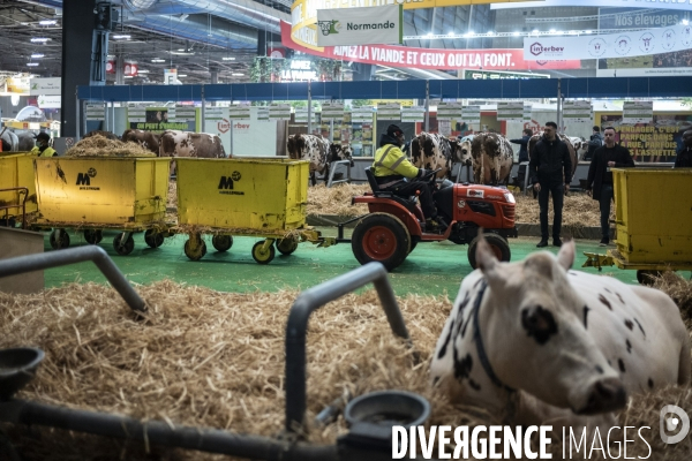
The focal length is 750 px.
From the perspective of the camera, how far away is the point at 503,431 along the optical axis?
2.64 meters

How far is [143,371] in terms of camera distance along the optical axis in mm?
3389

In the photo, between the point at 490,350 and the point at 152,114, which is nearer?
the point at 490,350

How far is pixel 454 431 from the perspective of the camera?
257 cm

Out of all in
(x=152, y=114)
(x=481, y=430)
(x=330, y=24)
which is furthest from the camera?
(x=152, y=114)

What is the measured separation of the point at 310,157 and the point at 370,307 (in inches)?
506

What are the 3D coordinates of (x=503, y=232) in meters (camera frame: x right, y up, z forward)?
(1.86, -0.02, 8.90)

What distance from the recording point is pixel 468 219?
29.0ft

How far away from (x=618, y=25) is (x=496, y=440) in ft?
81.4

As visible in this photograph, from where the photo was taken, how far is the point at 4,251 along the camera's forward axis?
634 centimetres

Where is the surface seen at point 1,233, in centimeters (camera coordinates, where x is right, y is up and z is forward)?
(-291, -2, 636)

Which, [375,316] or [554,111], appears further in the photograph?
[554,111]

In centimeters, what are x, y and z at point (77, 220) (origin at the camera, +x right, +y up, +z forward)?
(-366, 13, 1026)

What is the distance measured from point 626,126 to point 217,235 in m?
11.7

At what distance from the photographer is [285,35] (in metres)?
23.2

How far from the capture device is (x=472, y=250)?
27.4ft

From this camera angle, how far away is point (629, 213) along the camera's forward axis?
7.38 meters

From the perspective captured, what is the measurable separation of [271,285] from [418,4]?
391 inches

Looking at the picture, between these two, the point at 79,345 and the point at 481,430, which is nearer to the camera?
the point at 481,430

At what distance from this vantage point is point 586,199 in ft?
47.2

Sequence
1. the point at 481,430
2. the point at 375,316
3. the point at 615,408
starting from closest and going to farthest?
the point at 615,408, the point at 481,430, the point at 375,316

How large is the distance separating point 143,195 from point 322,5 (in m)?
6.95

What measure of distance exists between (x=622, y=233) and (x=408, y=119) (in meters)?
9.84
